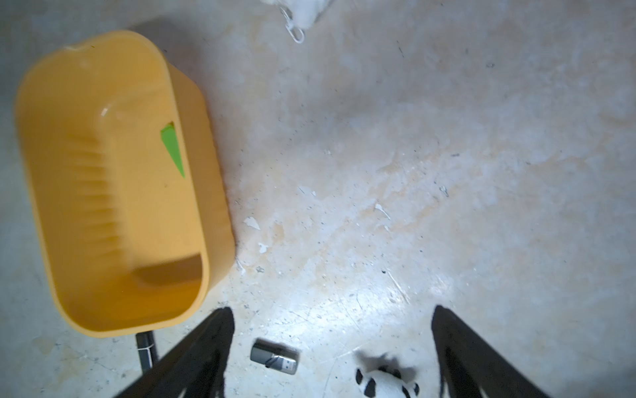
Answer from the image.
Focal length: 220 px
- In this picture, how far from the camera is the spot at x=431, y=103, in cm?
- 22.4 centimeters.
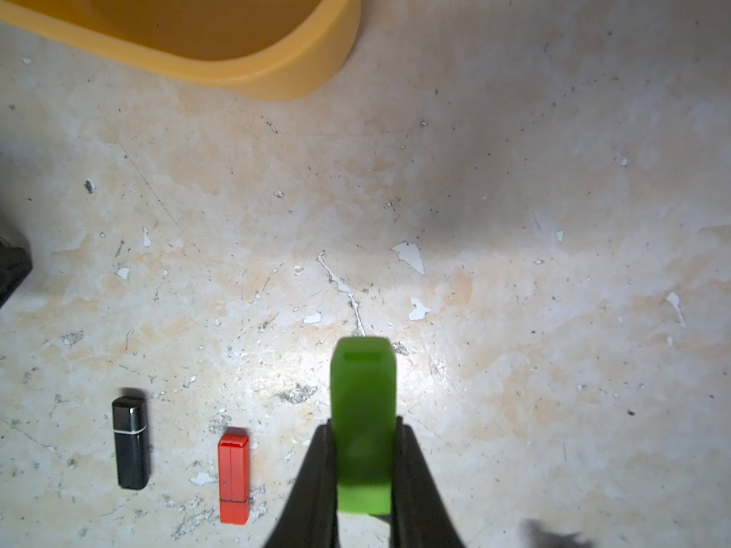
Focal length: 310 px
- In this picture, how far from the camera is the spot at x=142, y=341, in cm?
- 17.6 centimeters.
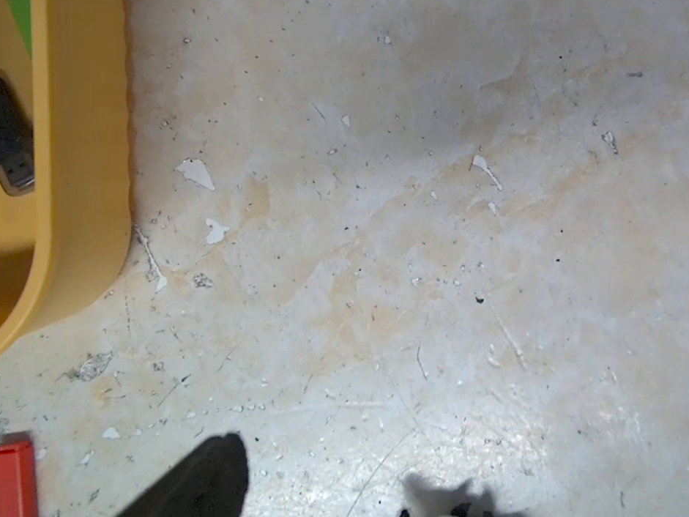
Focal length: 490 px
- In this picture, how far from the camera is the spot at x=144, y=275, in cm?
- 27.7 centimeters.
